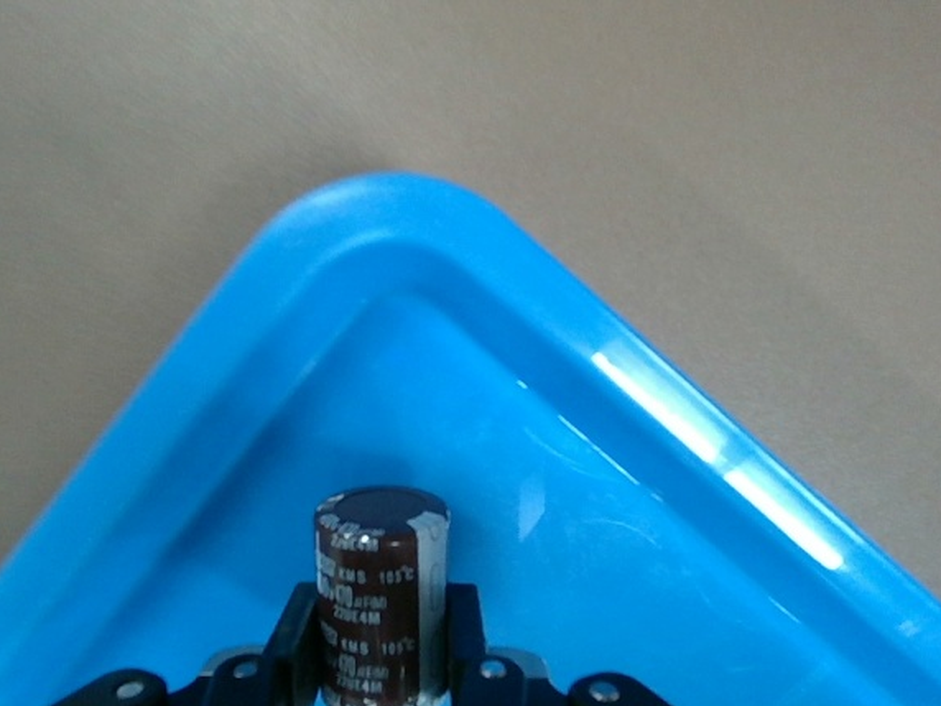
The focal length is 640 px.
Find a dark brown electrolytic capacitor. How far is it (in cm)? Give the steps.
Location: (379, 558)
Edges: (316, 608), (445, 608)
Size in the image = 445 − 316 = 129 px
True size ≈ 2.8 cm
Depth = focal length × true size ÷ size in the image = 640 × 2.8 ÷ 129 = 13.9 cm
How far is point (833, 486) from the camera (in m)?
0.170
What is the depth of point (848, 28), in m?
0.151
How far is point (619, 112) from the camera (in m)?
0.154
